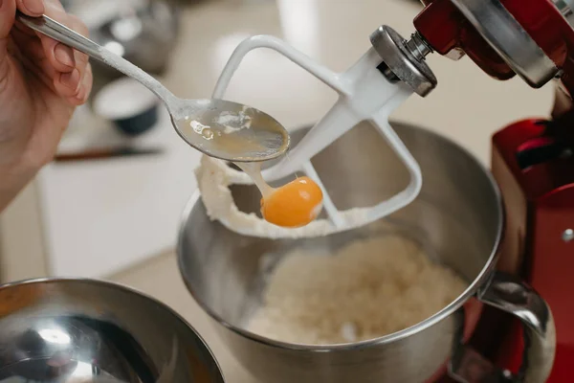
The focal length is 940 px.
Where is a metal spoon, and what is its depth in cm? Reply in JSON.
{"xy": [188, 115], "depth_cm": 59.9}
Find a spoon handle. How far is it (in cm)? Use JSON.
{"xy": [93, 51], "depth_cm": 58.3}
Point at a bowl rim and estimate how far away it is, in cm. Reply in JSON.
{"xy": [388, 337], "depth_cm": 57.1}
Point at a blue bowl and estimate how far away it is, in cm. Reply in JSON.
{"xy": [127, 106], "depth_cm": 105.6}
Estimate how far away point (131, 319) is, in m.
0.629
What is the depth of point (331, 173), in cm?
79.5
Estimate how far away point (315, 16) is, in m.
1.221
